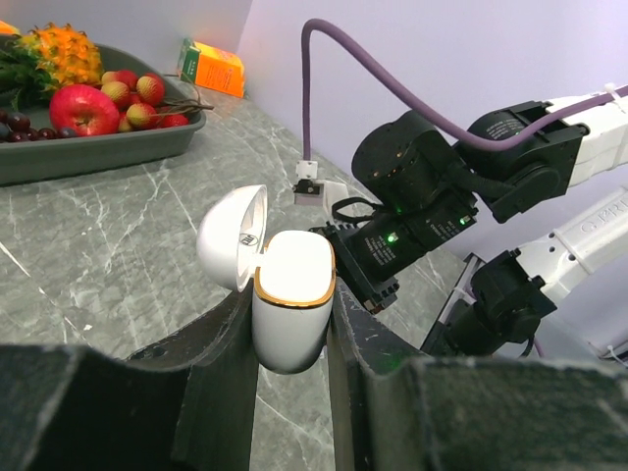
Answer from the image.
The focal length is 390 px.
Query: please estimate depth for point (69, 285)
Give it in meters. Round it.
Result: 0.36 m
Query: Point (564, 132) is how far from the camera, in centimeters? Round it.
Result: 29 cm
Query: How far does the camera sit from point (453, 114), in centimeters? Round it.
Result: 71 cm
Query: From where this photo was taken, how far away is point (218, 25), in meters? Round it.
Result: 0.84 m
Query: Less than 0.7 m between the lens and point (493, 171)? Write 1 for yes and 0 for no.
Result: 1
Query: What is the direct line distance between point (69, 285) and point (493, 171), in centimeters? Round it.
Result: 39 cm
